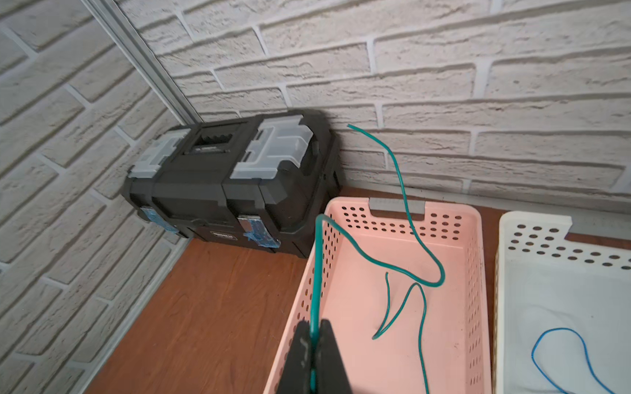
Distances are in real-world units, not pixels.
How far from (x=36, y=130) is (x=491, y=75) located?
2.251 feet

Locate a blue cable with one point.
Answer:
[589, 364]

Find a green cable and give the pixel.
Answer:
(316, 277)

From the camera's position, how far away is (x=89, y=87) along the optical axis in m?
0.46

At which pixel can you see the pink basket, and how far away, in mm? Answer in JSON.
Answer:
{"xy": [471, 285], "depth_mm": 305}

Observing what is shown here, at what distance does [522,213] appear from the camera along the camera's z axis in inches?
11.51

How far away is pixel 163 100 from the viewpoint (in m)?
0.57

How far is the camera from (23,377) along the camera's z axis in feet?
1.39

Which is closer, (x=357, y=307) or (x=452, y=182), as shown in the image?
(x=357, y=307)

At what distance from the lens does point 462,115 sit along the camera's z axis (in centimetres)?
34.2

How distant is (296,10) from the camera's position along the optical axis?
1.092ft

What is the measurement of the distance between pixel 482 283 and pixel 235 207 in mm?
324

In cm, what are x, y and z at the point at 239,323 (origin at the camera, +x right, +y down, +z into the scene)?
(-12.9, 19.9, 41.5)

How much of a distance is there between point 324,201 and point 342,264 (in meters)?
0.10

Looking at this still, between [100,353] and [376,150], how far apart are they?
67.5 cm

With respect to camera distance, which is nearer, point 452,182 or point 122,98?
point 452,182

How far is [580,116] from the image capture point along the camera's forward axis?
283mm

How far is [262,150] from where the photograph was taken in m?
0.38

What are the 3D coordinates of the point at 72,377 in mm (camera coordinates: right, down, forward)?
(-472, 328, 478)

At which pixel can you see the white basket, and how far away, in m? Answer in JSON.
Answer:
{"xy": [585, 285], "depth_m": 0.296}
